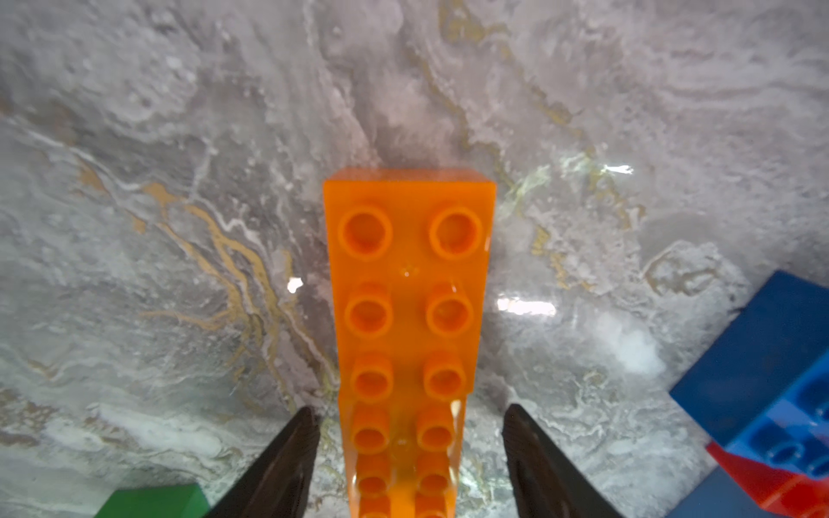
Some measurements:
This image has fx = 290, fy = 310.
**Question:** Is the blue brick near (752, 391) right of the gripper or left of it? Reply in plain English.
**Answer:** In this image, the blue brick near (752, 391) sits on the gripper's right.

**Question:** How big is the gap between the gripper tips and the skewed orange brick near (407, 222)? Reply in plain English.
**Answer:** From the end effector fingertips to the skewed orange brick near (407, 222) it is 7.0 cm.

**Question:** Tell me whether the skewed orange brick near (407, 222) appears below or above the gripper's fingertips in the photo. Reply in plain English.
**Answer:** In the photo, the skewed orange brick near (407, 222) is above the gripper's fingertips.

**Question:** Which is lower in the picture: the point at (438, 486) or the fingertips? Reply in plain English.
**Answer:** In the picture, the point at (438, 486) appears lower than the fingertips.

